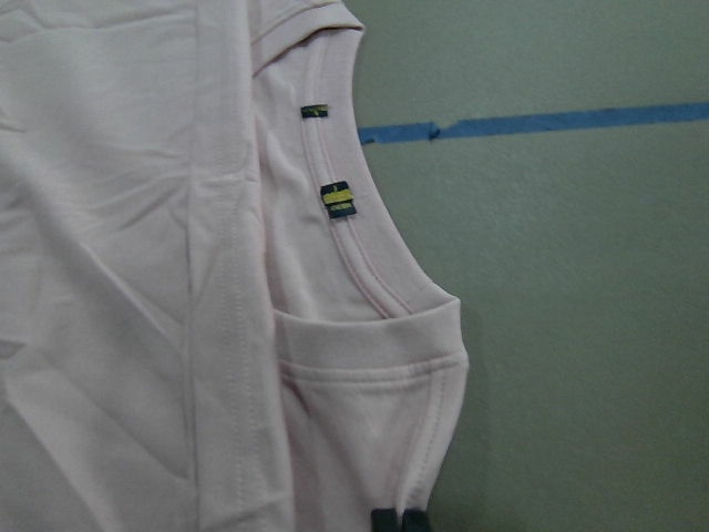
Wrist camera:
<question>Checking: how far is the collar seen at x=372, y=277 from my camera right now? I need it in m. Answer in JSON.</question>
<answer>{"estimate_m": 0.200}</answer>
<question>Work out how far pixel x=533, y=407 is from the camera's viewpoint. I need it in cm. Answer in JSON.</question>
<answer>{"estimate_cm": 17.5}</answer>
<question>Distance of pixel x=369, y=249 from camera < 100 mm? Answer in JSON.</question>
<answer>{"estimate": false}</answer>
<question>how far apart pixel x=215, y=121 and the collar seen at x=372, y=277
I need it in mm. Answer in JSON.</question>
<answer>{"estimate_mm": 111}</answer>
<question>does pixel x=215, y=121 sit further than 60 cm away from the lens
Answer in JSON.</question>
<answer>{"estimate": false}</answer>
